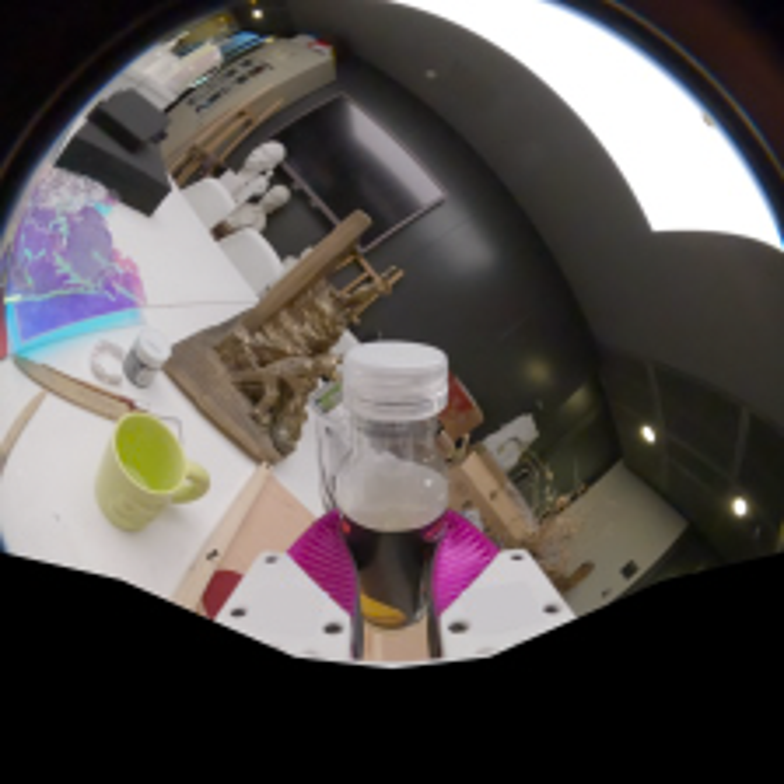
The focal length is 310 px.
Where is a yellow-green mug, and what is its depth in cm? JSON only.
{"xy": [141, 470], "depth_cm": 22.1}
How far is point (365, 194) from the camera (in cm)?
204.1
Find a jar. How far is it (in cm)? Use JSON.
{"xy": [393, 484], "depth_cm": 9.9}
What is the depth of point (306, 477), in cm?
56.2
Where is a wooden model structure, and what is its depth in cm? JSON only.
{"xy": [253, 372], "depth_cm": 48.4}
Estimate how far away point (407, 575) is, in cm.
11.2
